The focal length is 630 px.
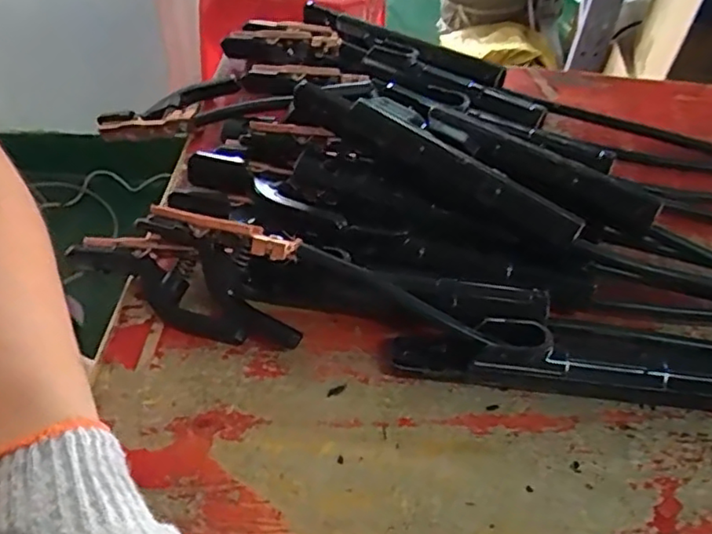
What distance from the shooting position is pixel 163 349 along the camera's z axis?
36.1 centimetres

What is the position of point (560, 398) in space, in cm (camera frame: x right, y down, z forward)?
(11.4, 7.3, 34.4)

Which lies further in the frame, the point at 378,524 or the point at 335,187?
the point at 335,187

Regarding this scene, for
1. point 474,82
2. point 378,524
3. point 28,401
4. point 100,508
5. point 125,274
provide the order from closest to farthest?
point 100,508 < point 28,401 < point 378,524 < point 125,274 < point 474,82

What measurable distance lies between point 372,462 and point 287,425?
4.9 cm

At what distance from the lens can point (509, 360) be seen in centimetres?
33.1

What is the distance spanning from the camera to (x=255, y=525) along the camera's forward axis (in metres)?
0.299

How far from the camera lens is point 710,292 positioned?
0.375 metres

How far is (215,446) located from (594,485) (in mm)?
195

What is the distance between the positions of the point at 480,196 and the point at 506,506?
17.5cm

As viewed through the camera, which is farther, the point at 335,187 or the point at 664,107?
the point at 664,107

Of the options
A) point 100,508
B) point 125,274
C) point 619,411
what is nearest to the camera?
point 100,508

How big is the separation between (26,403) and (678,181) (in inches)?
17.41

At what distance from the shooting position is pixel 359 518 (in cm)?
30.1

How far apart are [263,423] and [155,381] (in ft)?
0.219

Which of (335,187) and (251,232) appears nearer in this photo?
(251,232)

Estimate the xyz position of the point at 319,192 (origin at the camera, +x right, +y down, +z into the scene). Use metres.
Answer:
(-0.024, -0.048, 0.407)

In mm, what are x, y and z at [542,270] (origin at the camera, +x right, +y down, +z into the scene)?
(112, 2, 371)

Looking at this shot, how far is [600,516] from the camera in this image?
1.000ft

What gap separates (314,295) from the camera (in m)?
0.368

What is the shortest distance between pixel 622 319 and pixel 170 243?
27.2 centimetres

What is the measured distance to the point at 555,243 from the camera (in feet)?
1.196

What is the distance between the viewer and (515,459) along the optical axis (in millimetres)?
322
